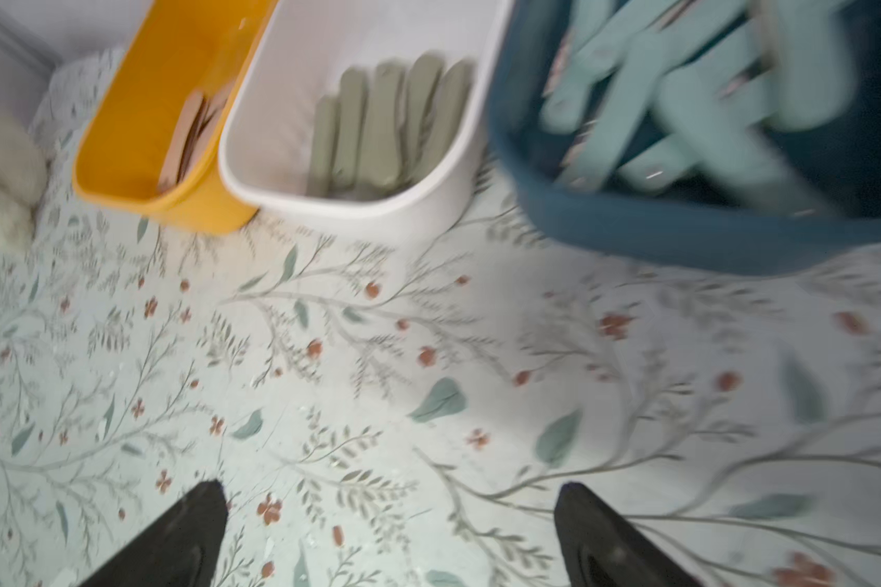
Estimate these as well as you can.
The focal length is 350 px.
Vertically, in the gripper's view, how far is the yellow tub at (195,42) from the jaws' center line?
[A] 0.153 meters down
[B] 0.153 meters up

B

Tell me whether the jaws would still fall short of the yellow tub at (195,42) once pushed 0.7 meters along their axis.
[A] No
[B] Yes

A

Lateral offset, tool tip to the yellow tub at (195,42)?
[A] 0.200 meters to the left
[B] 0.200 meters to the right

A

